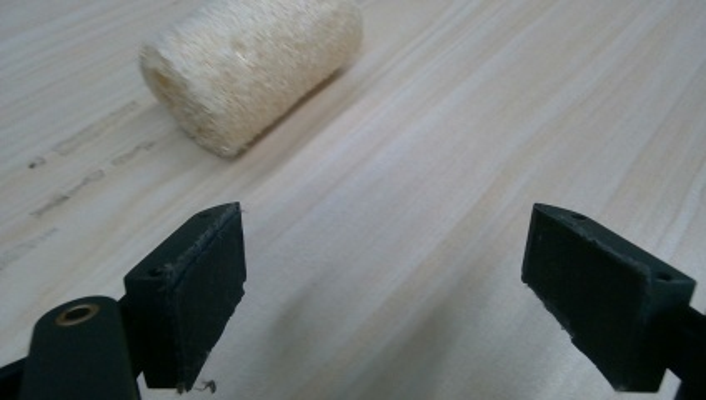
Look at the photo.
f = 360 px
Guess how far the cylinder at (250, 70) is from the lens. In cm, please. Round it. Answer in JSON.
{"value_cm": 13}
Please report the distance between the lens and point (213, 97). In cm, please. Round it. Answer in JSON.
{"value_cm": 12}
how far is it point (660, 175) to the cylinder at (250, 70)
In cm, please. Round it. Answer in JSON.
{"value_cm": 17}
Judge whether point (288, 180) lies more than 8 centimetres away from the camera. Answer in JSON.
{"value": true}
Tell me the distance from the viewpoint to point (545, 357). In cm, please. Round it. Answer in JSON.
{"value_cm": 12}
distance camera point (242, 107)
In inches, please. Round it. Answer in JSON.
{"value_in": 5}
